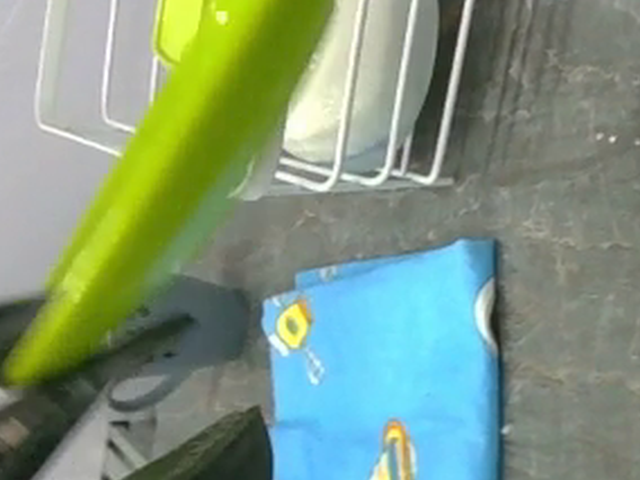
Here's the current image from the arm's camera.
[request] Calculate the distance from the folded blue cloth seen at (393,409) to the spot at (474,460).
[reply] 6.6 cm
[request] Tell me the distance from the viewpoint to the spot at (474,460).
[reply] 40.6 cm
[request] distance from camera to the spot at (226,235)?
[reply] 66.7 cm
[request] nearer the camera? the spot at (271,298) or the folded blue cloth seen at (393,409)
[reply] the folded blue cloth seen at (393,409)
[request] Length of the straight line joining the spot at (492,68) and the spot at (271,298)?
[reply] 19.0 cm
